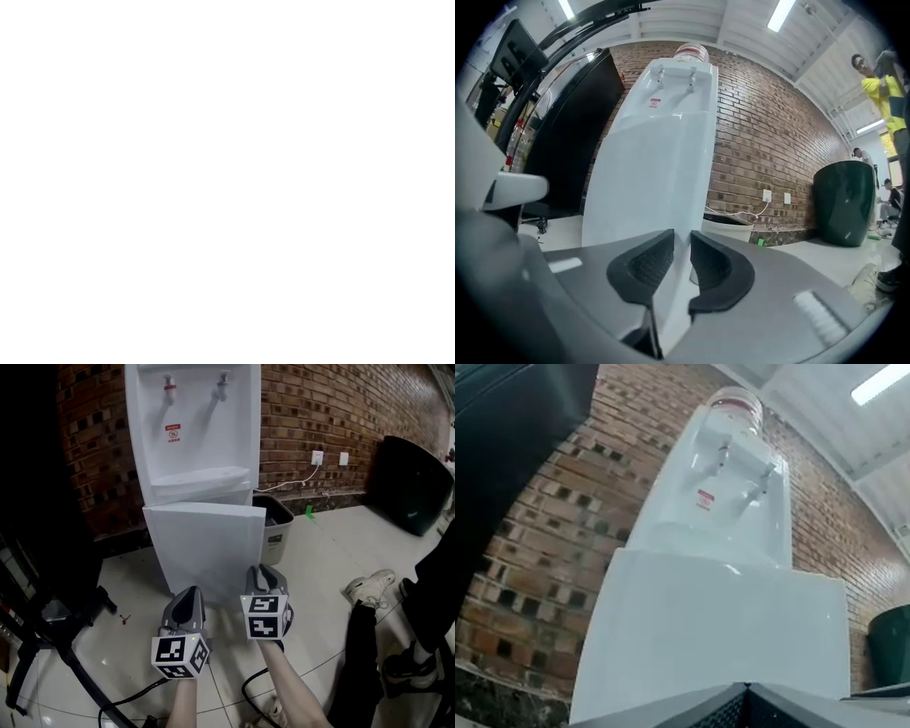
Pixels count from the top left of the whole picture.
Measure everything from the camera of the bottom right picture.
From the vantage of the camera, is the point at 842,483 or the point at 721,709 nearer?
the point at 721,709

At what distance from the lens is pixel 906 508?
2.051 m

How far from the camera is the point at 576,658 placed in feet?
1.637

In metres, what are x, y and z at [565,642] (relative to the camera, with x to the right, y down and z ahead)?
(-0.318, 0.235, 0.508)

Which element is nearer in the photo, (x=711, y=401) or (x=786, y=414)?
(x=711, y=401)

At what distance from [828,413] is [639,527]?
2.596 meters

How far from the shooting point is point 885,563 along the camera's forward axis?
1731 millimetres

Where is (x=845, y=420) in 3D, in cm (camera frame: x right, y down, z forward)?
(164.4, -150.3, 175.5)

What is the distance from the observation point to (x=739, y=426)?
503 millimetres

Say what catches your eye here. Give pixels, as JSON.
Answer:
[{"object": "door", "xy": [714, 629]}]

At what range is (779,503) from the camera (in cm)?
45.2

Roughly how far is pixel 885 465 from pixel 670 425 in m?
2.572

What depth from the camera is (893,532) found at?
2.365 m

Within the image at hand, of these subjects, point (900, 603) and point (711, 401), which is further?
point (900, 603)

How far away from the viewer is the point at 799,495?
4.211ft

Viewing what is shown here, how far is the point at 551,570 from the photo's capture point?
575 mm

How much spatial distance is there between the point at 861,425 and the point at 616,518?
268.8 centimetres

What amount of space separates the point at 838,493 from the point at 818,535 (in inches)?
34.80
